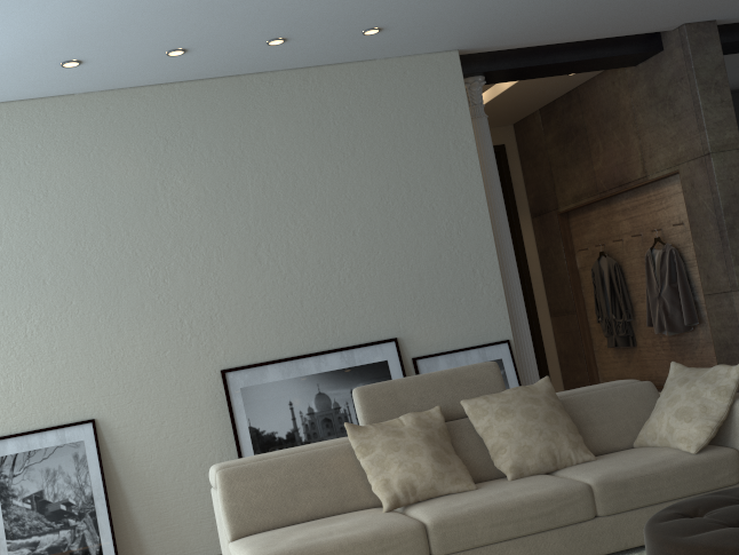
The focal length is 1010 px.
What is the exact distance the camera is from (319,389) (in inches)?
254

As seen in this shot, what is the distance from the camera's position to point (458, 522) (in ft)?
14.3

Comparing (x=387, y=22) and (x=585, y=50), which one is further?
(x=585, y=50)

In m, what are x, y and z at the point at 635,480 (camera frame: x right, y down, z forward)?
(1.19, 0.91, 4.62)

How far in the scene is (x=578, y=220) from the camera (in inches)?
380

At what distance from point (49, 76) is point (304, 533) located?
122 inches

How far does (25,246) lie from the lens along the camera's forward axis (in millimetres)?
6072

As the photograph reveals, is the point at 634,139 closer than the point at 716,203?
No

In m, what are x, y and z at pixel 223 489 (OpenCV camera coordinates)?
(-0.68, 0.99, 4.69)

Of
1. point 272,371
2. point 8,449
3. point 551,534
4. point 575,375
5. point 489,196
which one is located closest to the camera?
point 551,534

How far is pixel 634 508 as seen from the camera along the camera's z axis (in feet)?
15.1

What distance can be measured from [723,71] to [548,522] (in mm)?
4442

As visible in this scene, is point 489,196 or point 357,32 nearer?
point 357,32

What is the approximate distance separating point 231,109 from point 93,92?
0.88 m

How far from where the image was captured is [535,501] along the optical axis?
447 cm

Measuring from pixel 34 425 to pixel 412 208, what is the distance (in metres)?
2.79

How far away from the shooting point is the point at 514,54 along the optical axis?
7475 millimetres

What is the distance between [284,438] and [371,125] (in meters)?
2.15

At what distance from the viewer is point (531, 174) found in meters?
10.2

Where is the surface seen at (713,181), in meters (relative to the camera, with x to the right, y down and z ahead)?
(2.48, -0.69, 7.53)

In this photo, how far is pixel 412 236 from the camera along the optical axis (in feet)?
22.3

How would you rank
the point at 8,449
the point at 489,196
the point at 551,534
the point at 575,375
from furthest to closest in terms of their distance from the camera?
the point at 575,375 → the point at 489,196 → the point at 8,449 → the point at 551,534

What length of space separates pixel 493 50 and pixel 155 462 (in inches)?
148
